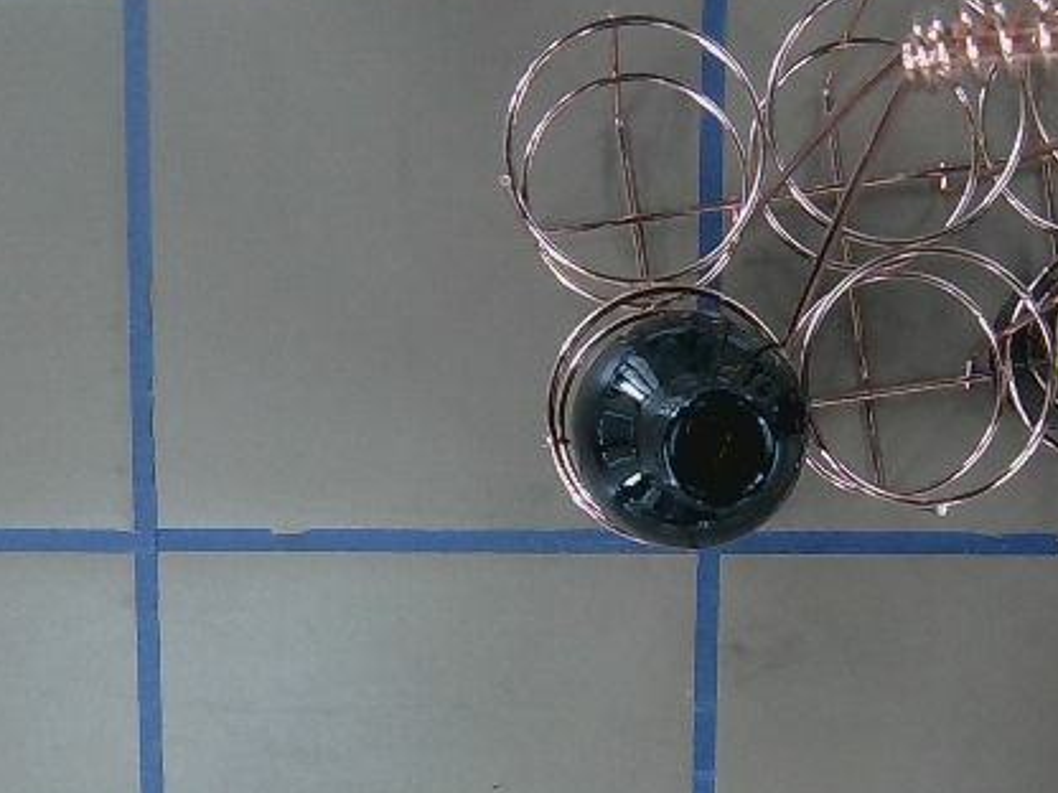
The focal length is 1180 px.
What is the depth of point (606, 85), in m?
0.49
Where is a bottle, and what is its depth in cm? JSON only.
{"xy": [690, 407], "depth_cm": 25.2}
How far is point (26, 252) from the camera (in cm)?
49.5
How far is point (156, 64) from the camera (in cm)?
48.7
